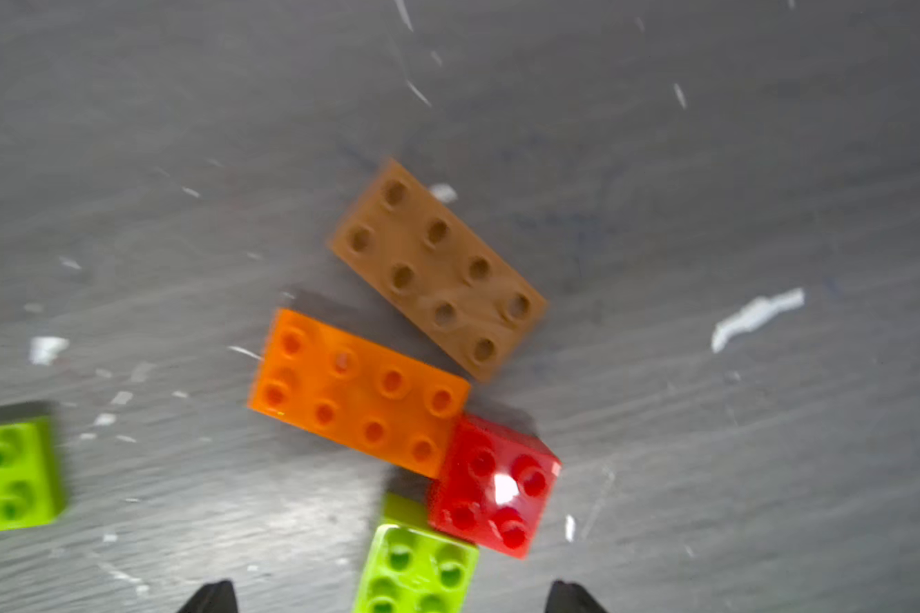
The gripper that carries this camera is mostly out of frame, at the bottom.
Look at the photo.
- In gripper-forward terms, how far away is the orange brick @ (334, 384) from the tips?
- Approximately 59 mm.
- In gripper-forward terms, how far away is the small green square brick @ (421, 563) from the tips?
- Approximately 35 mm.
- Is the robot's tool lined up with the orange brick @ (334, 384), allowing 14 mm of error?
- No.
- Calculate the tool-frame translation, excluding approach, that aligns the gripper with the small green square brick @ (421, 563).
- Right: 4 mm / down: 32 mm.
